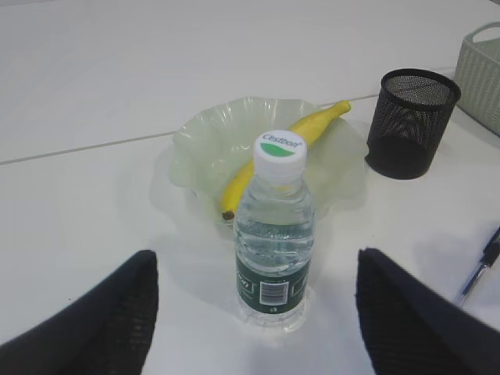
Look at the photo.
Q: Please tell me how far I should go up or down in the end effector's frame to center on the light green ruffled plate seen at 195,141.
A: down by 5.1 cm
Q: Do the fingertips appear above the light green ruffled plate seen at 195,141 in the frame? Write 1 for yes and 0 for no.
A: 0
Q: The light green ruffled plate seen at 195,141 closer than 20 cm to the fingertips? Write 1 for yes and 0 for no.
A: 0
